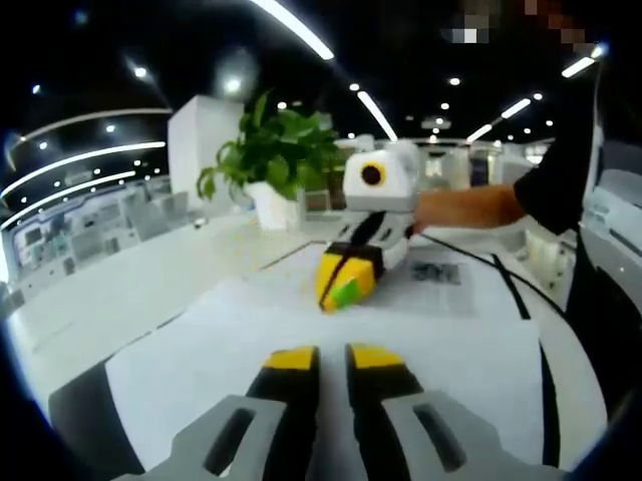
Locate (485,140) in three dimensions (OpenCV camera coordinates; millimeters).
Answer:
(3896, -2638, 3810)

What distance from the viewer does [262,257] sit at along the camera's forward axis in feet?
1.119

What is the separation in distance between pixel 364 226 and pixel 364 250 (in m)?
0.052

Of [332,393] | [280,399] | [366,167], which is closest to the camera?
[280,399]

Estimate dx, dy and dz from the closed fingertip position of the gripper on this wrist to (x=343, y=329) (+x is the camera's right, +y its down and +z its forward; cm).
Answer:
(1.3, 1.4, 3.1)

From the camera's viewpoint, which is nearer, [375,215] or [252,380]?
[252,380]

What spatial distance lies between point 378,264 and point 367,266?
0.014 metres

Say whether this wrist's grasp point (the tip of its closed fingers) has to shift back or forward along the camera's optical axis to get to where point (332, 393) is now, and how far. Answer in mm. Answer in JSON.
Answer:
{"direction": "back", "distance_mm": 25}

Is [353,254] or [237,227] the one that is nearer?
[353,254]

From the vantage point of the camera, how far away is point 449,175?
178.38 inches

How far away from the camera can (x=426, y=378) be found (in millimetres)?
98

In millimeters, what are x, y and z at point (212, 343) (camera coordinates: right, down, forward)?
(-95, 79, 141)

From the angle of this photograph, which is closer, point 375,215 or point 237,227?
point 375,215

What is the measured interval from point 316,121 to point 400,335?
0.513 m

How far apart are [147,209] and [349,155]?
201.8 cm

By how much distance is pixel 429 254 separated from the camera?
0.285 metres

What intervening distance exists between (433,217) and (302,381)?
1.001ft

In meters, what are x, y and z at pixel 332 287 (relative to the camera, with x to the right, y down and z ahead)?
(0.002, 0.032, 0.163)

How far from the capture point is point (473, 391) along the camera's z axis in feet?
0.254

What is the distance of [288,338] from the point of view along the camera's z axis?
149 millimetres

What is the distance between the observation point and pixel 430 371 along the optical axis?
102 millimetres

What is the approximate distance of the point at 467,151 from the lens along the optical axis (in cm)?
412.1

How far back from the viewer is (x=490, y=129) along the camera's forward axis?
348.5 centimetres

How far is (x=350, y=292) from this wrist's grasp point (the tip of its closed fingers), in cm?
4.4

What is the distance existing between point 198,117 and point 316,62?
75.64 inches

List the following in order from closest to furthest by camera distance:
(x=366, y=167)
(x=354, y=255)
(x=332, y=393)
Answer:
(x=332, y=393)
(x=354, y=255)
(x=366, y=167)

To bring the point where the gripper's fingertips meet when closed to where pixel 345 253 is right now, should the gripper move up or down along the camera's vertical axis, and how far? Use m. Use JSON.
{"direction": "up", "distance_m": 0.044}
